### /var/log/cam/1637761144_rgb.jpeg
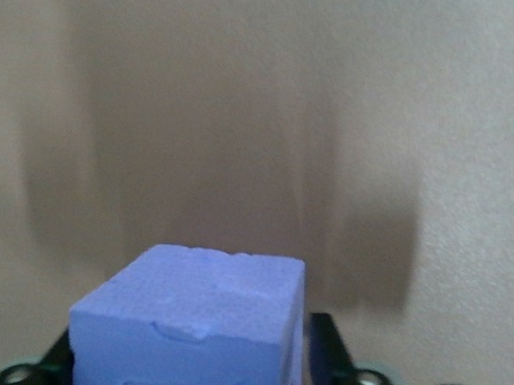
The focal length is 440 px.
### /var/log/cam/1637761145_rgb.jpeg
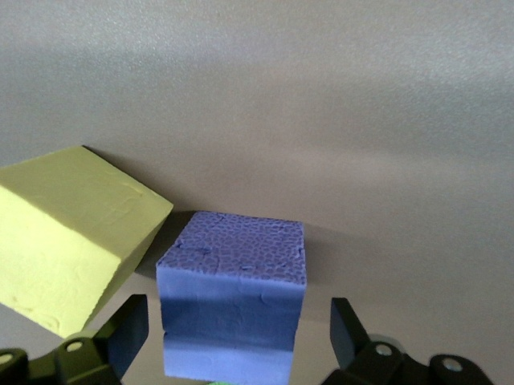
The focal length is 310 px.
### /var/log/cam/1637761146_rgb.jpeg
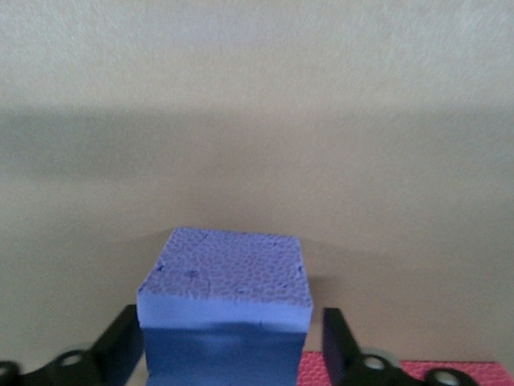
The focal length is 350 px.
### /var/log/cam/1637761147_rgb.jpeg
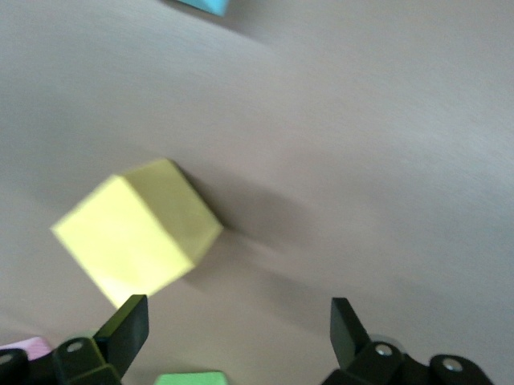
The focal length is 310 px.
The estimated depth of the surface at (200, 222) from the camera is 20.3cm.
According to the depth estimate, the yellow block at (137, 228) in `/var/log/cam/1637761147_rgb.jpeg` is 17.0cm from the camera.
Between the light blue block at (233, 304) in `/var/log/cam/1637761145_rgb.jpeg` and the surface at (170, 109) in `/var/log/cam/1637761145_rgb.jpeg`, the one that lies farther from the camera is the surface at (170, 109) in `/var/log/cam/1637761145_rgb.jpeg`.
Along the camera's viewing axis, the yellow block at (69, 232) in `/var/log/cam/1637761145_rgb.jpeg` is 12.5cm out.
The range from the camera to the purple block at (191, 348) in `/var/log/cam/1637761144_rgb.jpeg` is 10.5cm.
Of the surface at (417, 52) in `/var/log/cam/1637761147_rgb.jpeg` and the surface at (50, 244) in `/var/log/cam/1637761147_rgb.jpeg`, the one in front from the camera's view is the surface at (417, 52) in `/var/log/cam/1637761147_rgb.jpeg`.
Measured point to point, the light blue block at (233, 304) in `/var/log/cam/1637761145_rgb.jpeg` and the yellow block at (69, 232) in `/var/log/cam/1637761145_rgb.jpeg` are 7.3cm apart.
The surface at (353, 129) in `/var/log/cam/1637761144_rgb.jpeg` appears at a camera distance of 14.6cm.
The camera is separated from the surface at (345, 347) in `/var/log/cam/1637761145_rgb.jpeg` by 12.4cm.
